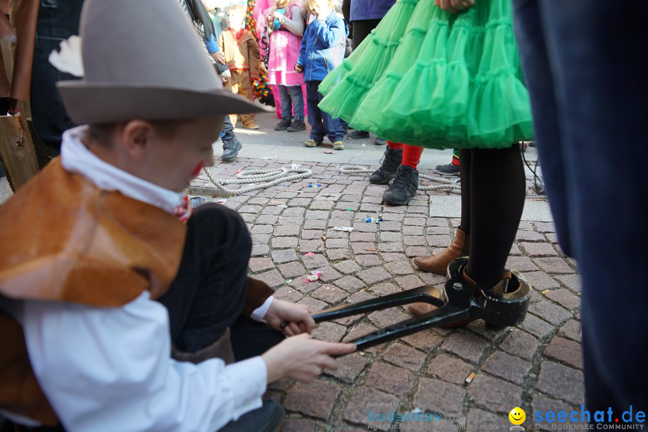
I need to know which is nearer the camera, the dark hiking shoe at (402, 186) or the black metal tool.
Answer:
The black metal tool.
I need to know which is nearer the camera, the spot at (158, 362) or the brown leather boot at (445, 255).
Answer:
The spot at (158, 362).
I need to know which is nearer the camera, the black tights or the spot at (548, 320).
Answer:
The black tights.
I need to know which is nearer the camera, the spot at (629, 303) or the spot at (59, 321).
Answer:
The spot at (629, 303).
